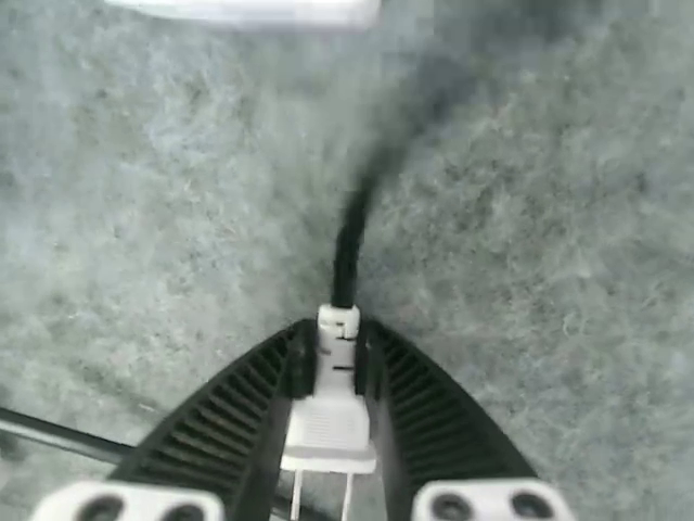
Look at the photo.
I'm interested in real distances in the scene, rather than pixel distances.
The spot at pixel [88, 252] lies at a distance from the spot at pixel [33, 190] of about 18mm.
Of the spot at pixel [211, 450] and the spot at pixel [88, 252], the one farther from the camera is the spot at pixel [88, 252].
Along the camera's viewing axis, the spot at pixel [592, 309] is 118mm out.
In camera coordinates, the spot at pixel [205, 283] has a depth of 118mm.
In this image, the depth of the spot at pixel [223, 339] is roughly 121mm.
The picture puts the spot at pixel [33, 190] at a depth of 112mm.
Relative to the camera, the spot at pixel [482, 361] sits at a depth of 122mm.
